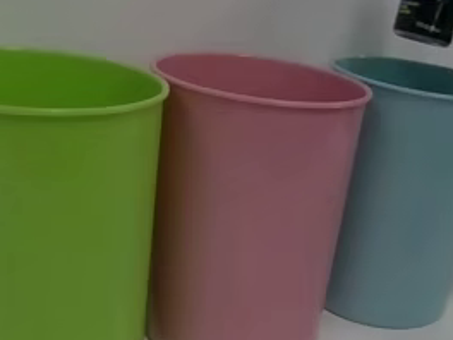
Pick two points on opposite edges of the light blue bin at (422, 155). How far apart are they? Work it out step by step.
True size: about 24.6 cm
Opposite edges: (414, 324), (423, 63)
Apparent size = sqrt((423 - 414)^2 + (324 - 63)^2) = 261 px
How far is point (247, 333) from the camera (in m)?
0.497
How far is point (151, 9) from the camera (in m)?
0.538
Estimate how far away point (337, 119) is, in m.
0.450
